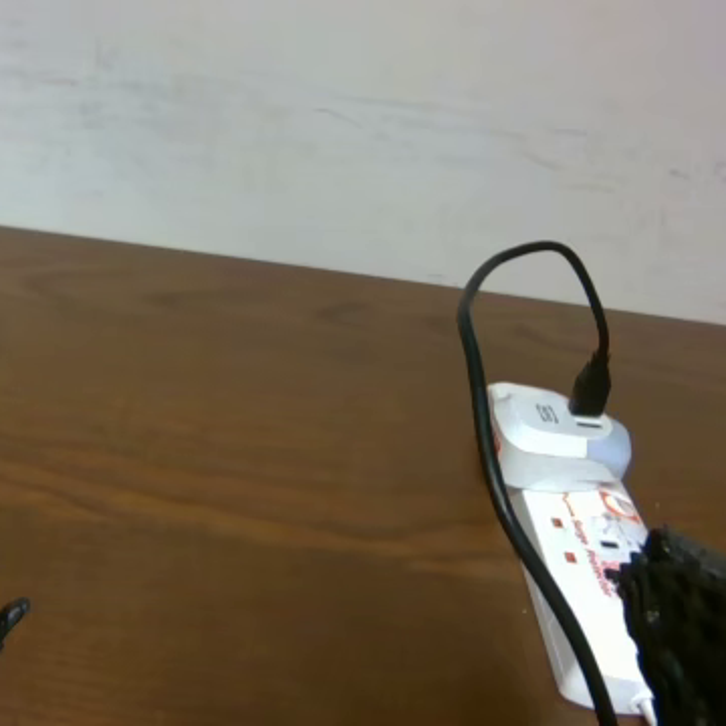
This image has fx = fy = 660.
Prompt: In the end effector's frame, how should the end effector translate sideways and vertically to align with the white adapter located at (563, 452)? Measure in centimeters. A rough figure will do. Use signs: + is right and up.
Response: 14, -11

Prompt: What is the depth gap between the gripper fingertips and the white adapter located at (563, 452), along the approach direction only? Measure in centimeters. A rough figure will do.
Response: 21

